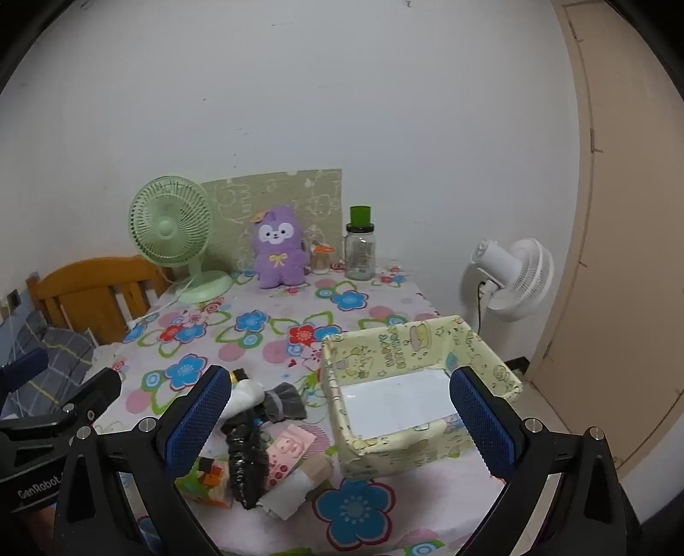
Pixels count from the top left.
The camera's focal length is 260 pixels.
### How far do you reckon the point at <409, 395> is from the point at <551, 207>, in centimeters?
Around 103.3 centimeters

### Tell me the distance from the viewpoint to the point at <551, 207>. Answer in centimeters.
Around 78.8 centimeters

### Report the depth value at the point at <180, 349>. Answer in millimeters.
Around 438 millimeters

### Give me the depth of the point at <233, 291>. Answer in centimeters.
Around 64.9 centimeters

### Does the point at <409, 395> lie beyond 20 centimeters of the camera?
Yes

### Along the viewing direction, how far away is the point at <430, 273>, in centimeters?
Around 86.2 centimeters

